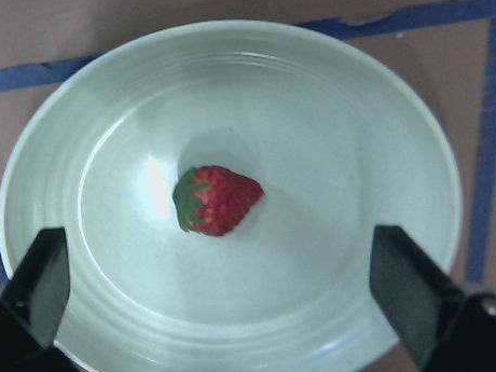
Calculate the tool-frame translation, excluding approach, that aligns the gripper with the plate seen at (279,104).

It's 2.7 centimetres to the right and 3.3 centimetres up in the gripper's frame.

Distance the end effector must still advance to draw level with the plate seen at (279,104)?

Around 5.4 centimetres to go.

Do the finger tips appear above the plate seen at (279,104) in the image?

No.

